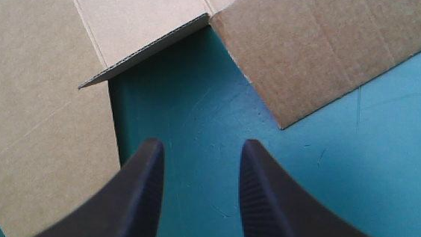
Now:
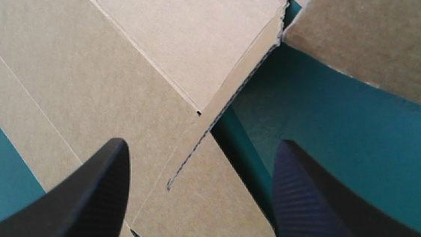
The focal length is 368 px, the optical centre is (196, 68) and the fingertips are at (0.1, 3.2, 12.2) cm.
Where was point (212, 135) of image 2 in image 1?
[109, 92]
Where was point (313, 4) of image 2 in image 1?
[237, 3]
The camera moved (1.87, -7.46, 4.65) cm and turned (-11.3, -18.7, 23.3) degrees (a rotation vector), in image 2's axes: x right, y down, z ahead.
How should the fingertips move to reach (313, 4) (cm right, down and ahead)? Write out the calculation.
In image 1: (237, 3)
Lens distortion: small
Without the rotation = (237, 3) rotated by (11.3, 18.7, -23.3) degrees = (320, -123)
Parallax in y = -123 - 4 = -127 px
Pixels from centre = -123 - 68 = -191 px
Depth = (focal length * move down - pixels from centre * move ahead) / parallax = (368 * (-7.46) - (-191) * 4.65) / (-127) = (-2745.28 - (-888.15)) / (-127) = -1857.13 / (-127) = 14.6 cm
Right of the camera = (x - centre x) * depth / focal length = (313 - 196) * 14.6 / 368 = 4.6 cm
Down from the camera = (y - centre y) * depth / focal length = (4 - 68) * 14.6 / 368 = -2.5 cm
From the fingertips = (right, down, depth) - fingertips = (4.6, -2.5, 14.6) - (0.1, 3.2, 12.2) = (4.5, -5.7, 2.4) cm
Would closing now pinch that exact spot? no
